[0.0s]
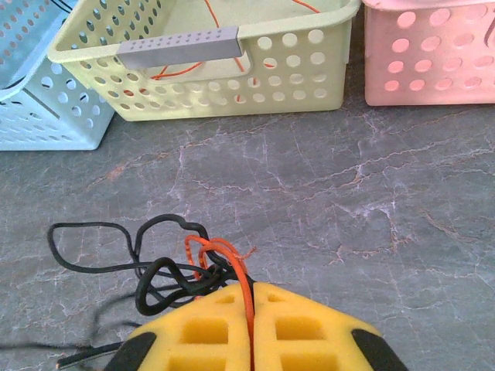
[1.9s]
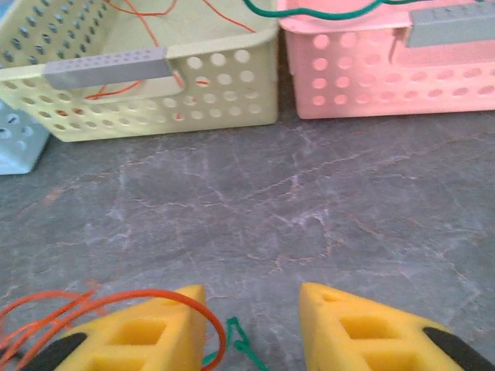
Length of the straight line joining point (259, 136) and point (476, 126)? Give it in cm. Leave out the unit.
15.0

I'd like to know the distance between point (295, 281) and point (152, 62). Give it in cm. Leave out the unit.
14.9

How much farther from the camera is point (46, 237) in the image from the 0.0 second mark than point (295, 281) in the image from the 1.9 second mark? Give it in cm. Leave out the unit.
6.4

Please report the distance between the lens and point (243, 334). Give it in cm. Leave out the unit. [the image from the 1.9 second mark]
16.6

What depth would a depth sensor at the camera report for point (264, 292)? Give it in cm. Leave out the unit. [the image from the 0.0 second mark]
8.2

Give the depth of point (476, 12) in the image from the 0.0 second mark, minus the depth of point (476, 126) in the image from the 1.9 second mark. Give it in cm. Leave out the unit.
-6.6

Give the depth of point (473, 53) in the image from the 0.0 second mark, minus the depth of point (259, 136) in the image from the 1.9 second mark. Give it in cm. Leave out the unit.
-7.5

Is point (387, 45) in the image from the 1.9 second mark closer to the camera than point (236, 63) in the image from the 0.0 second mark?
Yes

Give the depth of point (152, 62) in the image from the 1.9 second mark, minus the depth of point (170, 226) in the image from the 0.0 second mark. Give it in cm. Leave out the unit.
-4.6

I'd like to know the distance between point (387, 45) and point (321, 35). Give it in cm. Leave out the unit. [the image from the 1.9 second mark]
3.6

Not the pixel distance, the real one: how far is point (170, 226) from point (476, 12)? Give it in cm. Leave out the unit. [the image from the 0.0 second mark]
21.0

